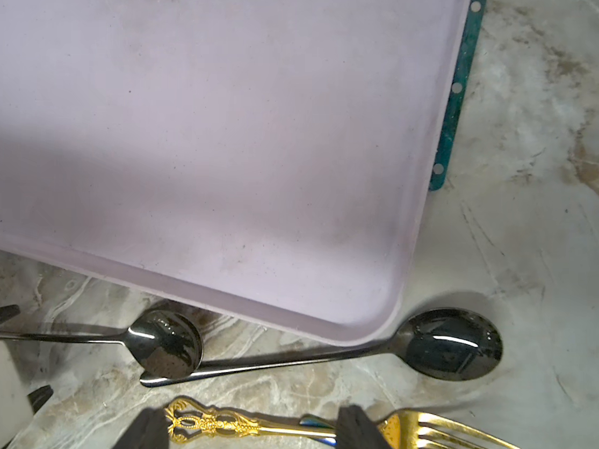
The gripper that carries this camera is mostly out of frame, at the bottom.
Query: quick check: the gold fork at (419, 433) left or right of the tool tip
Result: Easy: right.
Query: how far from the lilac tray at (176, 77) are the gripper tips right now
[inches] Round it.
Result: It measures 8 in.
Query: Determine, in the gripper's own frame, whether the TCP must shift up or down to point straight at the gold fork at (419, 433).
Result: Move the gripper down.
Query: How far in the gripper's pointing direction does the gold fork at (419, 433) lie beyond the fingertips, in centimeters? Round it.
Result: 8 cm ahead.
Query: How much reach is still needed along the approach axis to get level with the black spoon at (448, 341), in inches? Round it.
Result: I'd say 4 in.
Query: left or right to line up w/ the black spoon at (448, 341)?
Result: It's right for the black spoon at (448, 341).
